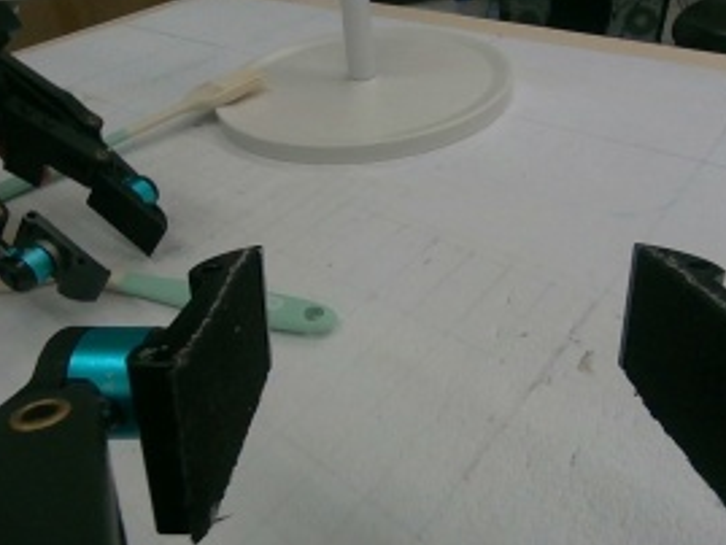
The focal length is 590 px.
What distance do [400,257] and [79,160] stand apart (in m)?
0.153

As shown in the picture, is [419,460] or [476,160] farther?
[476,160]

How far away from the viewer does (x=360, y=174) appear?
0.331 meters

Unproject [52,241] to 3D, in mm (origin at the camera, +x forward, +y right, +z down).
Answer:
(236, -123, -12)

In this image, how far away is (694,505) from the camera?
6.52 inches

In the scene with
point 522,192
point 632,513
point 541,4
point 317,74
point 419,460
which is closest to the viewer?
point 632,513

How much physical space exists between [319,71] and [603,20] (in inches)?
65.13

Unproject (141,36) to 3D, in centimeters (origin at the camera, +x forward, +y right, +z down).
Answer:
(58.9, -22.1, -23.7)

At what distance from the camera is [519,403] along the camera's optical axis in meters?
0.200

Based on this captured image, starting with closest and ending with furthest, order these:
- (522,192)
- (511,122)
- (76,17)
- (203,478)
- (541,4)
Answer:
(203,478), (522,192), (511,122), (541,4), (76,17)

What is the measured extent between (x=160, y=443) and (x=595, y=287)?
20.9 cm

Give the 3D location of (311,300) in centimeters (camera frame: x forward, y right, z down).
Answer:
(25.2, -2.1, 1.2)

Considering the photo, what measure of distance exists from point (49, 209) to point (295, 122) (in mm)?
150

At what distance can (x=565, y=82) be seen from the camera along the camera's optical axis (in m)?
0.398

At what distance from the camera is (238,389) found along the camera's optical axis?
87mm

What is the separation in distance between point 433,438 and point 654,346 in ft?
0.369

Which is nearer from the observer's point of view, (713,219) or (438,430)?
(438,430)

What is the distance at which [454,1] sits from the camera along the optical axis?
2811 millimetres

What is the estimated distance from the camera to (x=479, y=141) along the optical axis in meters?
0.346

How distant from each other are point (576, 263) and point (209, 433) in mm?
210

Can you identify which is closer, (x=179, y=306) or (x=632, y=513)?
(x=632, y=513)

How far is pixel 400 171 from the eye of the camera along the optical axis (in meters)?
0.328

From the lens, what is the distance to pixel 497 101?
0.361m
